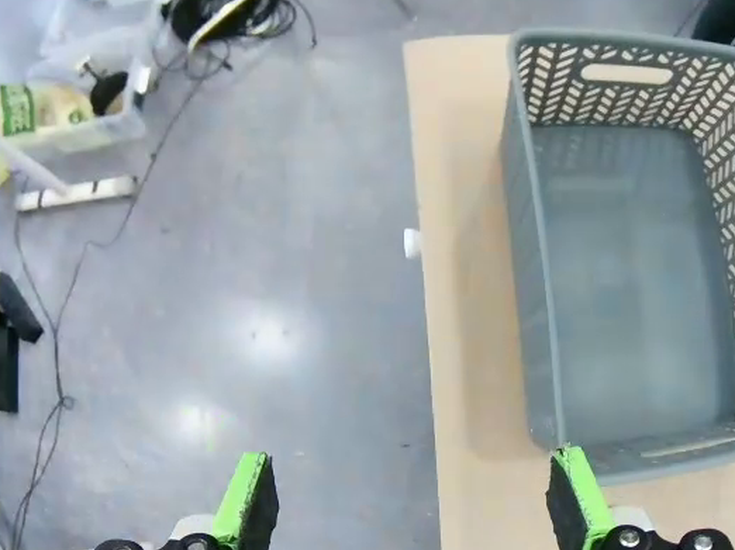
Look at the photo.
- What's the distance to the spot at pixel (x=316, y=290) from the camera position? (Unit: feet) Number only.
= 4.3
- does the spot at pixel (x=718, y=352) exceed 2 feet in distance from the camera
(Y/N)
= N
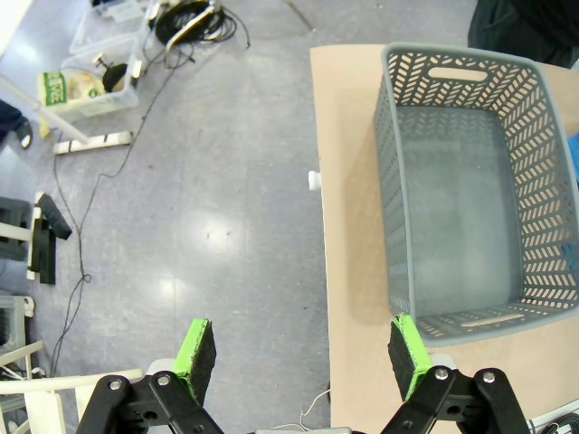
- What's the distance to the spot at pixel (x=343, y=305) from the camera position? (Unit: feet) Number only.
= 1.3
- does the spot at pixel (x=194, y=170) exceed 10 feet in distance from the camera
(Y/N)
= N
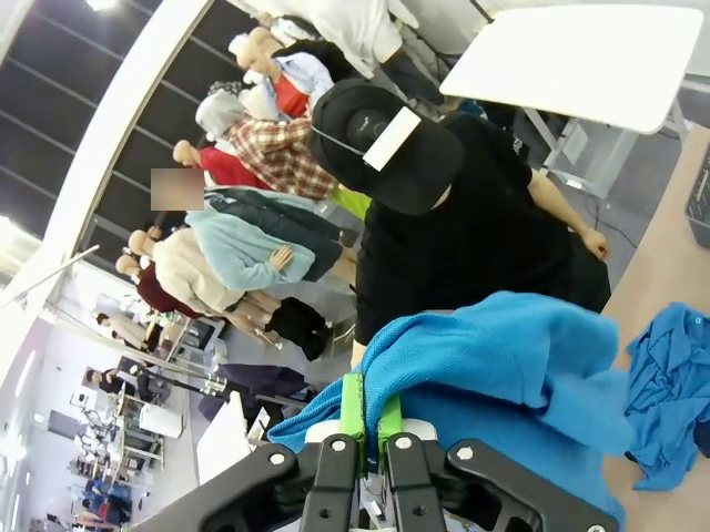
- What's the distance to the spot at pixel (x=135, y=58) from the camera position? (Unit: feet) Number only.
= 15.7
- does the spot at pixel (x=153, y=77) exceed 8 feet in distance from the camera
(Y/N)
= Y
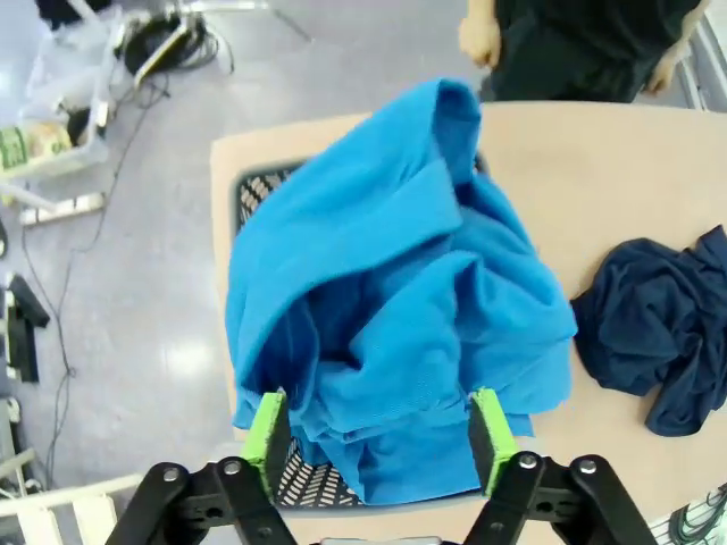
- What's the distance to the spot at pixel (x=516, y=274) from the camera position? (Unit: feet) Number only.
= 0.8
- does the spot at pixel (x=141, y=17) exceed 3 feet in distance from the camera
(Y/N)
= Y
